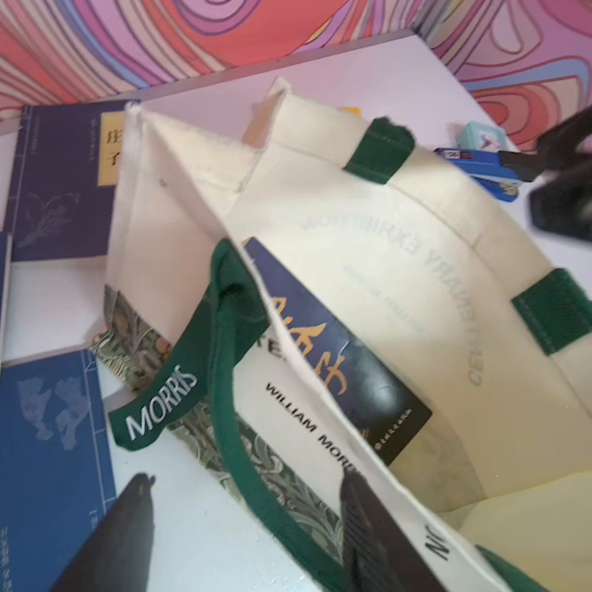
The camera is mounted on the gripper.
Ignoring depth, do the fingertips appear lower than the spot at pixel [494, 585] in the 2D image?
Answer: No.
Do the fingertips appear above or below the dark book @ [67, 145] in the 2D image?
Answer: Below.
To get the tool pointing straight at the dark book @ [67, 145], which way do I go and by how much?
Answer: Left 18.8 centimetres, up 2.1 centimetres.
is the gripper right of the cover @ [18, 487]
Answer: Yes.
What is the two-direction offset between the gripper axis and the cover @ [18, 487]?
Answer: Left 17.1 centimetres, down 17.7 centimetres.
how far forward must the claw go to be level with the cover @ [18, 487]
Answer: 13.2 centimetres.
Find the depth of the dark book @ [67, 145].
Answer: 41.2 centimetres.
